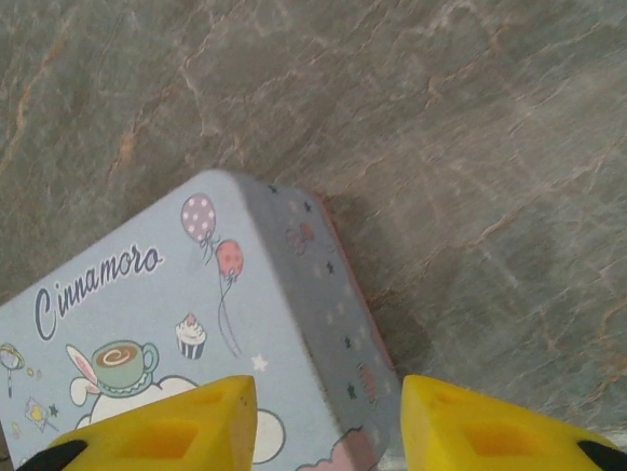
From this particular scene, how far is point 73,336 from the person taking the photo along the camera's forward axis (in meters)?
0.185

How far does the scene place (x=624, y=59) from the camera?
159mm

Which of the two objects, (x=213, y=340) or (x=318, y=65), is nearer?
(x=213, y=340)

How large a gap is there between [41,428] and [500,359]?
21.0 centimetres

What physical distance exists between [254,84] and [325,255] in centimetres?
10.8

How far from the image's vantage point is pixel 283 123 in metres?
0.224

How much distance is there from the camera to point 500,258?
18.0 cm

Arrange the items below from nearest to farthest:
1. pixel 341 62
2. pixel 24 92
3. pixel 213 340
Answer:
pixel 213 340 → pixel 341 62 → pixel 24 92

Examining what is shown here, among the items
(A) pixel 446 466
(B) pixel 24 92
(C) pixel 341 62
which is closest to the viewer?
(A) pixel 446 466

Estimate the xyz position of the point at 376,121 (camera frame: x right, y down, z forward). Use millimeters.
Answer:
(30, -55, 202)

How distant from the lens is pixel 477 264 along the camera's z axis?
0.603 feet

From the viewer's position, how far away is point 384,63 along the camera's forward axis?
200mm

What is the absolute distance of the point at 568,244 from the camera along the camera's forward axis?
169 mm

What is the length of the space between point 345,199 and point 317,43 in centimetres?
8.1

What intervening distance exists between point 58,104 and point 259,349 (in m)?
0.259

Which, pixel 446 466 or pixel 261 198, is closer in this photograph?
pixel 446 466

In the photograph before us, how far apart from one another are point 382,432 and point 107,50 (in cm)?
28.1

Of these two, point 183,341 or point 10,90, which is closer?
point 183,341

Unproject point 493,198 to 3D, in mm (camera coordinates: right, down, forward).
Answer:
(78, -16, 180)

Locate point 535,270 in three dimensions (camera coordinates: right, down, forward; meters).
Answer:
(0.094, 0.015, 0.174)

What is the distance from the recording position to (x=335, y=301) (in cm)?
17.5

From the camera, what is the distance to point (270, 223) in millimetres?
155

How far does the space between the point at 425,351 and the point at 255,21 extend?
194 millimetres
